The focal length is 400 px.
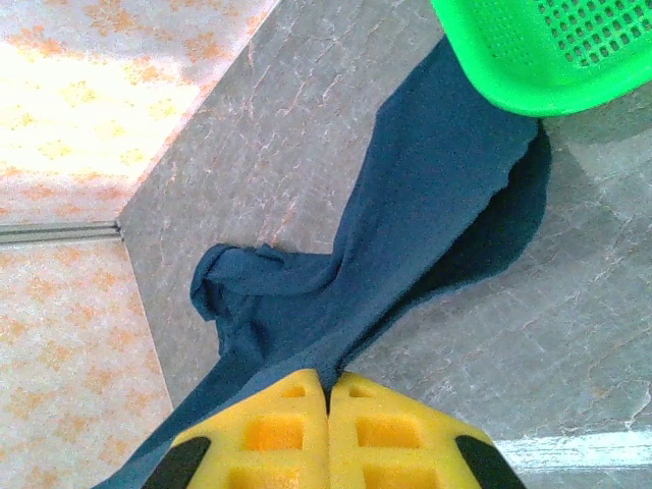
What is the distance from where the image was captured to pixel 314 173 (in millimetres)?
494

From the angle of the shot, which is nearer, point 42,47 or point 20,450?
point 42,47

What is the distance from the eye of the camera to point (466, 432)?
6.4 centimetres

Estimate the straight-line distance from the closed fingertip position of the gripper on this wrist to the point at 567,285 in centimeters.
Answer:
30.1

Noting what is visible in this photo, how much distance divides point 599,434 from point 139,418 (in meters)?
0.838

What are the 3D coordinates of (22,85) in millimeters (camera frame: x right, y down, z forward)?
(-400, -203, 514)

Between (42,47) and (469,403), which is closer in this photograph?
(469,403)

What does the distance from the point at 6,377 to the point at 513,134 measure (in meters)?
0.906

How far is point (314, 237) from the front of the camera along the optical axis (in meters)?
0.504

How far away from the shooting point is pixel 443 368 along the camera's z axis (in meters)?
0.403

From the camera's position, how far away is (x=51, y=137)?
618 millimetres

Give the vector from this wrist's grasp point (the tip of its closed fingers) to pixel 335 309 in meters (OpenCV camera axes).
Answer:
(0.006, 0.043, 0.365)

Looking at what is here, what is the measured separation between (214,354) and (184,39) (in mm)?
490

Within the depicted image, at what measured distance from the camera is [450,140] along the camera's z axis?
0.361 m

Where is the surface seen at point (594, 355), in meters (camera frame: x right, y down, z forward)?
(0.211, 0.091, 0.315)

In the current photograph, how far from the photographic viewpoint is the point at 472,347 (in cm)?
38.2

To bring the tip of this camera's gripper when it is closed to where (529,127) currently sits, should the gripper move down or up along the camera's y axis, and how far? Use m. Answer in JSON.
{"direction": "up", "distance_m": 0.125}

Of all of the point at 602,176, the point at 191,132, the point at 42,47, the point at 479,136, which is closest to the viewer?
the point at 602,176

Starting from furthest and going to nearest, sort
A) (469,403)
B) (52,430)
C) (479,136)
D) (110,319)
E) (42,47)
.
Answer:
(110,319), (52,430), (42,47), (469,403), (479,136)

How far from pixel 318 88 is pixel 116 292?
2.349 feet

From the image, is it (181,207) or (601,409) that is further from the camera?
(181,207)

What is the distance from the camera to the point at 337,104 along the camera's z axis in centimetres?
46.0

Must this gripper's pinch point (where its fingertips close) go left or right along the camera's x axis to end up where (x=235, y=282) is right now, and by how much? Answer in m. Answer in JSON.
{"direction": "left", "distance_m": 0.134}

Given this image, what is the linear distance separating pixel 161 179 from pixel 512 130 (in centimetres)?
63.3

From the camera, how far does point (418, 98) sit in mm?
381

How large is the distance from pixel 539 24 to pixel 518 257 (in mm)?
189

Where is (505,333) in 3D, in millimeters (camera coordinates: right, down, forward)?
(159, 84, 359)
